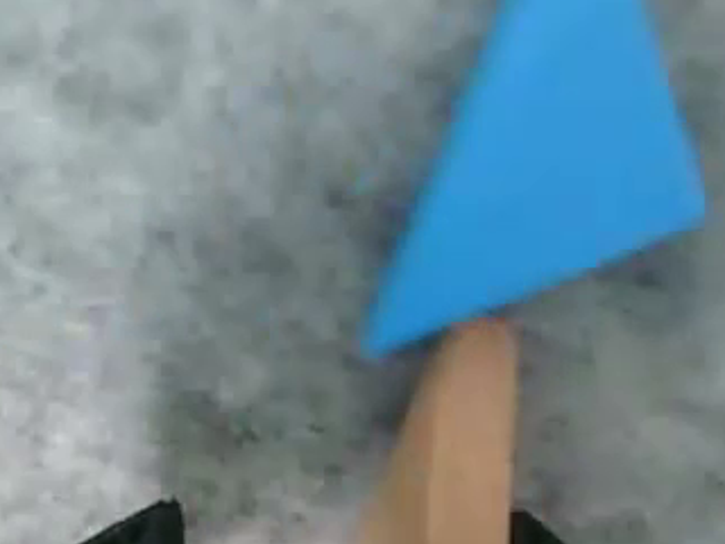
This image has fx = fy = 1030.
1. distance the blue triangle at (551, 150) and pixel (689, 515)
About 2.0 inches
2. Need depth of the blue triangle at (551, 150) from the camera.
About 3.8 inches
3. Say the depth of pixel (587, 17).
About 3.7 inches
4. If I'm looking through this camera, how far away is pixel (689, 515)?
About 4.8 inches
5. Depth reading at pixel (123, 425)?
About 4.4 inches
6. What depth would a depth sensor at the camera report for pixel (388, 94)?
About 4.1 inches
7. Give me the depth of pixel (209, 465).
About 4.6 inches
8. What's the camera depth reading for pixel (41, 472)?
About 4.5 inches
